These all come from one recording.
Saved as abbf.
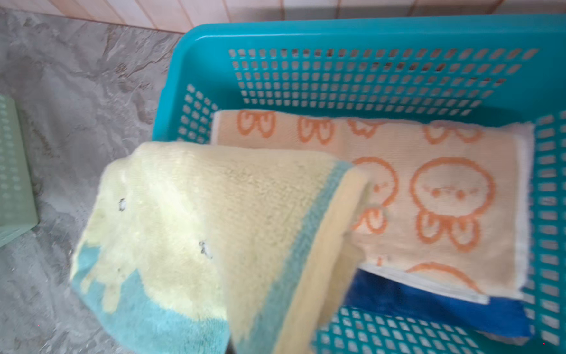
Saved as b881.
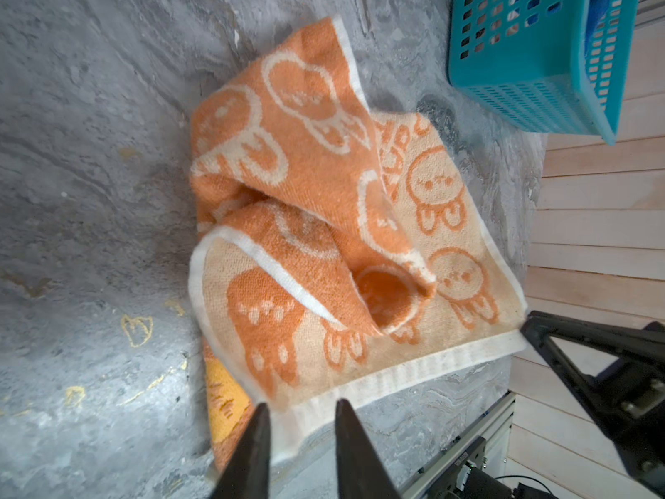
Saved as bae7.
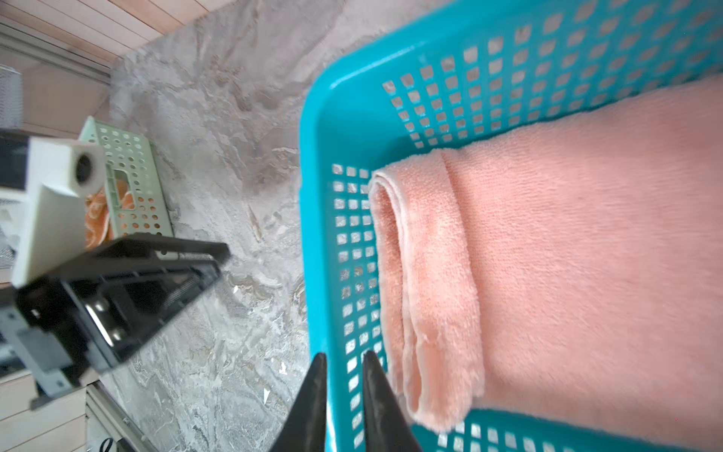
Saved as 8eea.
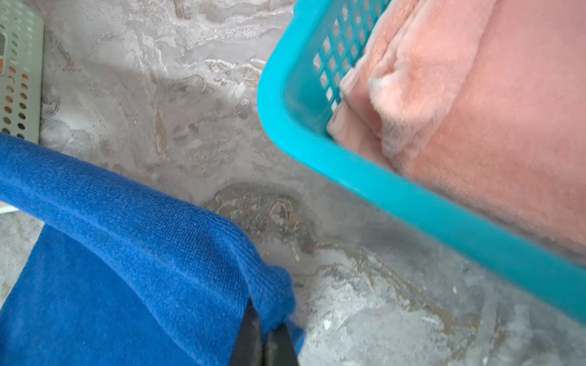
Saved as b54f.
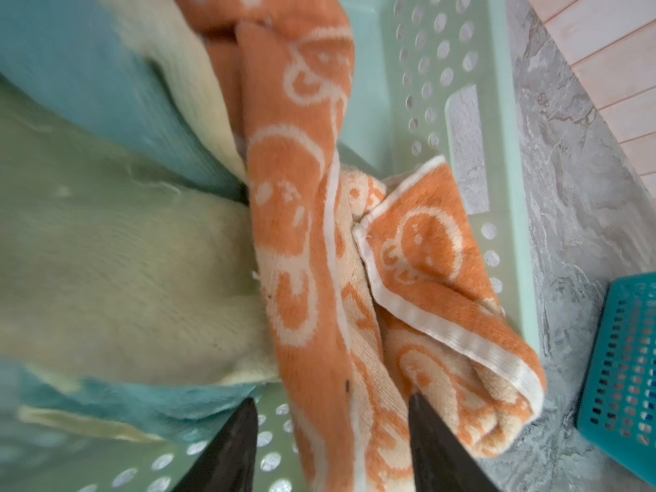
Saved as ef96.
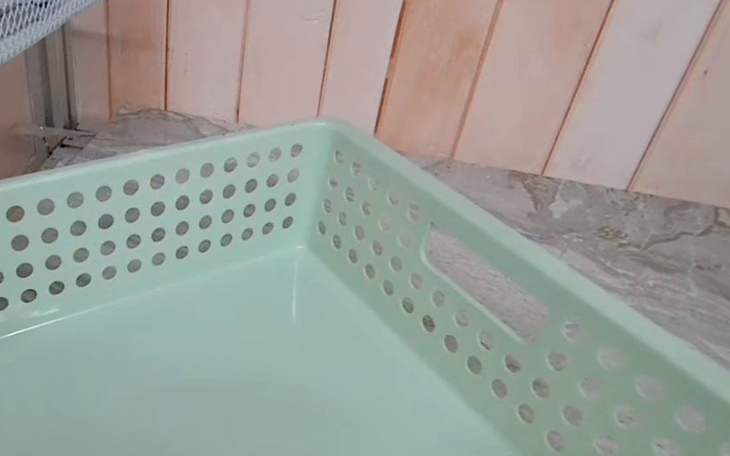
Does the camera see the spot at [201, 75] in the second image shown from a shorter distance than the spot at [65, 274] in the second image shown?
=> nope
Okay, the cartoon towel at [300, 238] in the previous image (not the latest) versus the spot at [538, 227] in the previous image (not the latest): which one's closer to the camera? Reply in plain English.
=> Pretty sure it's the cartoon towel at [300, 238] in the previous image (not the latest).
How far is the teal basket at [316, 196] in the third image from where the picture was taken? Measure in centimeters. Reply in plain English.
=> The camera is 14.9 cm from the teal basket at [316, 196] in the third image.
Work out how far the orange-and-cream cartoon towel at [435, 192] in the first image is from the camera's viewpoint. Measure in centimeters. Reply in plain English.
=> The depth is 18.7 cm.
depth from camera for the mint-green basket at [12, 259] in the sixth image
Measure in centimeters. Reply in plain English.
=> About 25.3 cm from the camera.
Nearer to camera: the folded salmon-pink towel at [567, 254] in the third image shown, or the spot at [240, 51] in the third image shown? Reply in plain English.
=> The folded salmon-pink towel at [567, 254] in the third image shown is closer to the camera.
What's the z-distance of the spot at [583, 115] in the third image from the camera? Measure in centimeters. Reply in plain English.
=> Somewhere near 15.5 cm.
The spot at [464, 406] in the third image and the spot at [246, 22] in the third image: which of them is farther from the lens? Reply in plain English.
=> The spot at [246, 22] in the third image is the more distant one.
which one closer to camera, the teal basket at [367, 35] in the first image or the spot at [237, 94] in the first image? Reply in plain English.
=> Closer: the teal basket at [367, 35] in the first image
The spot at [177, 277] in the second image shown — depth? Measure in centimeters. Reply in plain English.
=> Estimated at 13.3 cm.
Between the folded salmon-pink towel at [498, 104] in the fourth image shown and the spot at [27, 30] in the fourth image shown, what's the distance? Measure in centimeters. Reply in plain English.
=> The distance is about 56.1 cm.
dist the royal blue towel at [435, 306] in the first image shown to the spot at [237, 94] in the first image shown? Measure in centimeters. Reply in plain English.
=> Roughly 27.8 cm.
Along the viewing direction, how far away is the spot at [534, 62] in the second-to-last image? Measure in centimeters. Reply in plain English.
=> It's 29.6 cm away.
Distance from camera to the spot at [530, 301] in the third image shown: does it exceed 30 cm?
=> nope
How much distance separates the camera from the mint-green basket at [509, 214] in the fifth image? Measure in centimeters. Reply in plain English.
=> It's 15.4 cm away.
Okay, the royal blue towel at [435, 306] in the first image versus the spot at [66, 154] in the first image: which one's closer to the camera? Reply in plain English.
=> The royal blue towel at [435, 306] in the first image is in front.
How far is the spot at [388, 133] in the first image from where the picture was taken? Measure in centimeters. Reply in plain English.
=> It's roughly 20.6 cm from the lens.
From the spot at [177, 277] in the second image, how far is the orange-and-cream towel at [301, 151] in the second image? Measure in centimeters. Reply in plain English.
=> It's about 8.5 cm.
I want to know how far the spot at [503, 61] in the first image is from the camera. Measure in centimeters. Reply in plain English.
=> The camera is 19.1 cm from the spot at [503, 61] in the first image.
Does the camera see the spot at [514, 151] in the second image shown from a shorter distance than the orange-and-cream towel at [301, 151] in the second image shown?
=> nope
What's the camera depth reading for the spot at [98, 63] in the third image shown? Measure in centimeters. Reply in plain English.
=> Around 57.1 cm.
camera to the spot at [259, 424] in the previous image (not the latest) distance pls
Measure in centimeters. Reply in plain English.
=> Its depth is about 13.1 cm.
